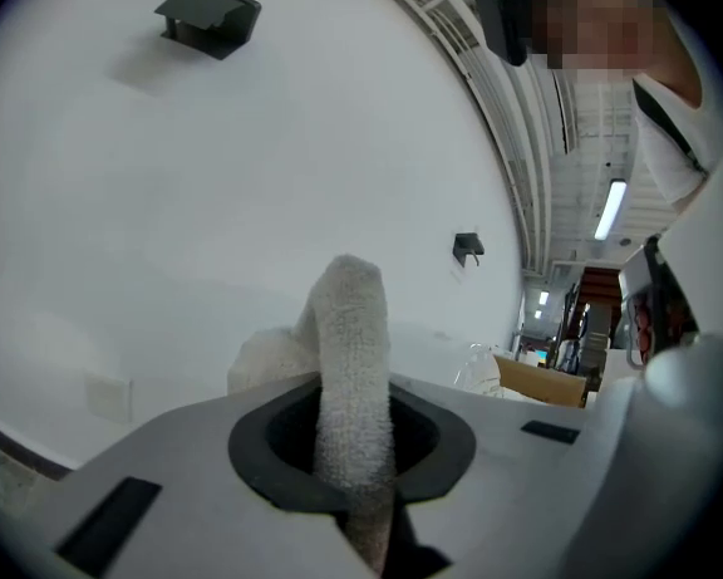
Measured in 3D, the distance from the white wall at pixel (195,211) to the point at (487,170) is 1.981 m.
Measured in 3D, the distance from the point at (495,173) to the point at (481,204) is 0.831 m.
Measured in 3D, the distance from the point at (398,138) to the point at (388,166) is 0.148 m.
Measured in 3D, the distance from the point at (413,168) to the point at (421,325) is 0.599 m.
